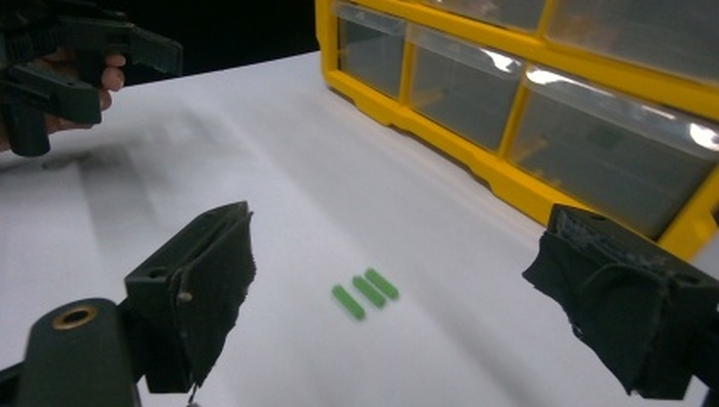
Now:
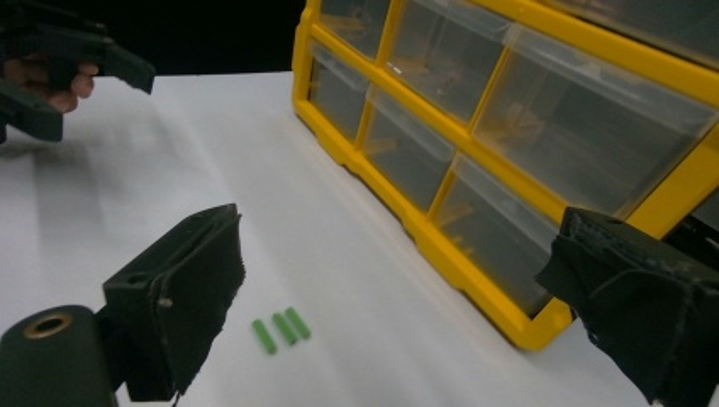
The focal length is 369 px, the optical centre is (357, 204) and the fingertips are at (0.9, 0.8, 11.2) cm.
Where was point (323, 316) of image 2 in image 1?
[405, 273]
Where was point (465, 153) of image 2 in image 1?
[538, 63]
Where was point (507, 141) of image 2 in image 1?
[592, 34]
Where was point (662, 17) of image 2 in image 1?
out of view
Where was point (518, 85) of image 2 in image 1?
out of view
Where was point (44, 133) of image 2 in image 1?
[83, 115]
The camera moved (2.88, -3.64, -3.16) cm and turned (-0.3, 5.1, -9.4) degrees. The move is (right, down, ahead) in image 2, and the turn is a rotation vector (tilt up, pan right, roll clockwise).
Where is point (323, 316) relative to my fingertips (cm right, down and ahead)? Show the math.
Same point in image 1: (405, 273)
Lens distortion: small
Corrected for the turn = (405, 273) rotated by (0.3, -5.1, 9.4) degrees = (360, 275)
Disparity in y = 275 − 316 = -41 px
Pixels from centre = 275 − 204 = 71 px
Depth = (focal length × move down − pixels from centre × move ahead) / disparity = (369 × (-3.64) − 71 × (-3.16)) / (-41) = (-1343.16 − (-224.36)) / (-41) = -1118.8 / (-41) = 27.3 cm
Right of the camera = (x − centre x) × depth / focal length = (323 − 357) × 27.3 / 369 = -2.5 cm
Down from the camera = (y − centre y) × depth / focal length = (316 − 204) × 27.3 / 369 = 8.3 cm
From the fingertips = (right, down, depth) − fingertips = (-2.5, 8.3, 27.3) − (0.9, 0.8, 11.2) = (-3.4, 7.5, 16.1) cm
Would the fingertips close on that exact spot? no
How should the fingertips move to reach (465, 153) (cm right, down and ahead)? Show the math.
Same point in image 1: (538, 63)
Lens distortion: small
Corrected for the turn = (538, 63) rotated by (0.3, -5.1, 9.4) degrees = (519, 94)
Disparity in y = 94 − 153 = -59 px
Pixels from centre = 94 − 204 = -110 px
Depth = (focal length × move down − pixels from centre × move ahead) / disparity = (369 × (-3.64) − (-110) × (-3.16)) / (-59) = (-1343.16 − 347.6) / (-59) = -1690.76 / (-59) = 28.7 cm
Right of the camera = (x − centre x) × depth / focal length = (465 − 357) × 28.7 / 369 = 8.4 cm
Down from the camera = (y − centre y) × depth / focal length = (153 − 204) × 28.7 / 369 = -4.0 cm
From the fingertips = (right, down, depth) − fingertips = (8.4, -4.0, 28.7) − (0.9, 0.8, 11.2) = (7.5, -4.8, 17.5) cm
Would the fingertips close on that exact spot? no
